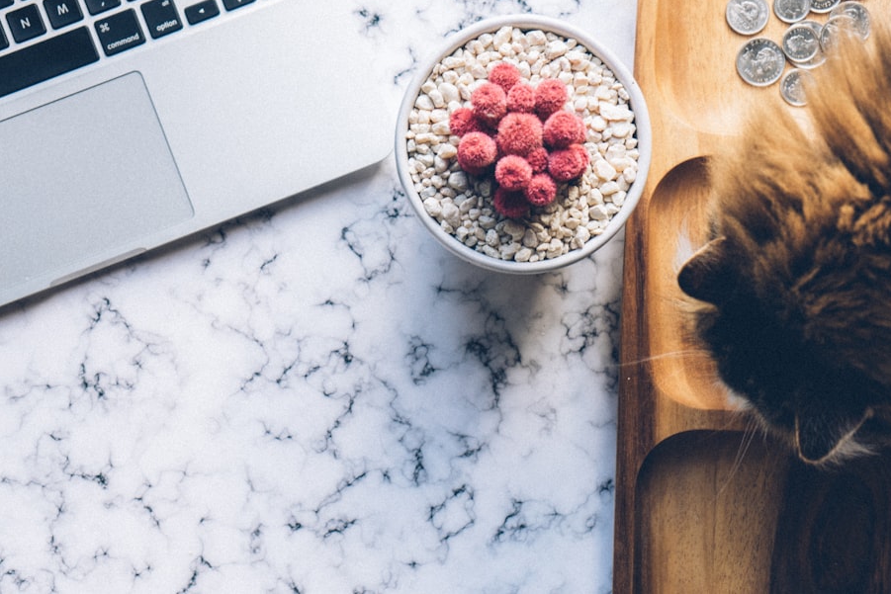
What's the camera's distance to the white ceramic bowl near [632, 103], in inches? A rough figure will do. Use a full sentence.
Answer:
Seen from the camera, the white ceramic bowl near [632, 103] lies at a depth of 21 inches.
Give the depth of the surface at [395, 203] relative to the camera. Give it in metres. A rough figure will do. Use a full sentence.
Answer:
The surface at [395, 203] has a depth from the camera of 0.60 metres.
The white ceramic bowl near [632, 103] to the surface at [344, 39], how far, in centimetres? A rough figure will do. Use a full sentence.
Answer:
As the crow flies, the white ceramic bowl near [632, 103] to the surface at [344, 39] is 14 centimetres.
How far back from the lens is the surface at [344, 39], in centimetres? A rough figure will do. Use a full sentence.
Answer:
The surface at [344, 39] is at a depth of 57 centimetres.
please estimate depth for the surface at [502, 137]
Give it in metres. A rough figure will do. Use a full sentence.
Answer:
Measured from the camera, the surface at [502, 137] is 0.50 metres away.
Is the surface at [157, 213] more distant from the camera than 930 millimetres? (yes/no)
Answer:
no
